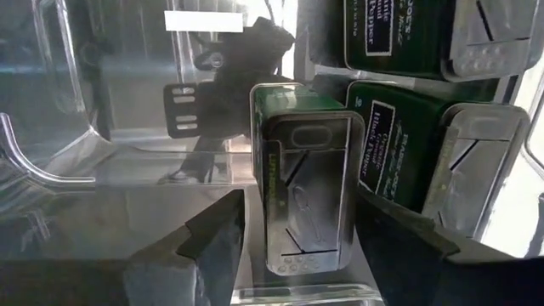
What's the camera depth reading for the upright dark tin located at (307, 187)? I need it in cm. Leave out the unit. 9
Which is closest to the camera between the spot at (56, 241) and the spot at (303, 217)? spot at (303, 217)
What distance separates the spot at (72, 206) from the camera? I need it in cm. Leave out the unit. 16
